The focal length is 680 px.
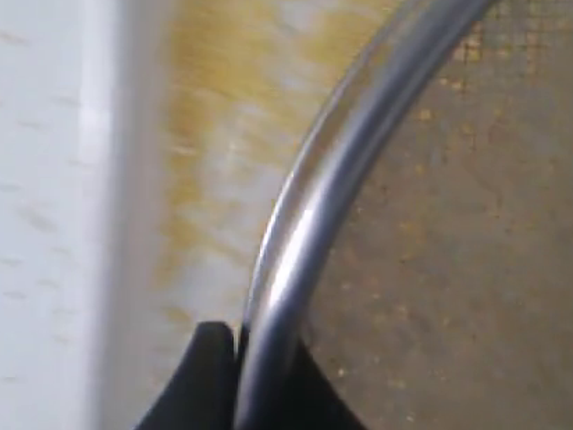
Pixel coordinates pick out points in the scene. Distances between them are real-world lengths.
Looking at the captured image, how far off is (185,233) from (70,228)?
31mm

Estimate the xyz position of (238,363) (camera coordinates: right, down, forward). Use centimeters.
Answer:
(-0.7, 2.1, 9.7)

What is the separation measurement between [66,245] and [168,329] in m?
0.036

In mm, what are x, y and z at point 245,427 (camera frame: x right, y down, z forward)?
(-5, 27, 87)

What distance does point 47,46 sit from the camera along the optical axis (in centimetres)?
16.7

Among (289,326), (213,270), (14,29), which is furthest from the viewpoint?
(213,270)

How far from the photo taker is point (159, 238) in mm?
182

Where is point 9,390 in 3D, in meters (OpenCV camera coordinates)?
(-0.077, 0.049, 0.188)

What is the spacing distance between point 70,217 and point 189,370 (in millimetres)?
95

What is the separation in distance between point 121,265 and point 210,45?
0.208ft

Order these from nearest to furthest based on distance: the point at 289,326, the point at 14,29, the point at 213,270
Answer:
the point at 289,326 → the point at 14,29 → the point at 213,270

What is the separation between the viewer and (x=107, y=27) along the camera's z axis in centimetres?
16.8

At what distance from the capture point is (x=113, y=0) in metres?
0.166

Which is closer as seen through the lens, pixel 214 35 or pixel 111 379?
pixel 214 35

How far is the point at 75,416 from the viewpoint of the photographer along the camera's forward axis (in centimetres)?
19.3

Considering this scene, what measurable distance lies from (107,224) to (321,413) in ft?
0.359

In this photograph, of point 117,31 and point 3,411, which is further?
point 3,411

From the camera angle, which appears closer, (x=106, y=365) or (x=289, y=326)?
(x=289, y=326)

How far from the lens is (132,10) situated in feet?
0.548

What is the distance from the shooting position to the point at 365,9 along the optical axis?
17.4 centimetres

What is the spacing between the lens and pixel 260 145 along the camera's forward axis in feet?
0.585

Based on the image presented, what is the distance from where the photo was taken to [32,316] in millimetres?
184

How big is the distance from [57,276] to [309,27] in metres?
0.094
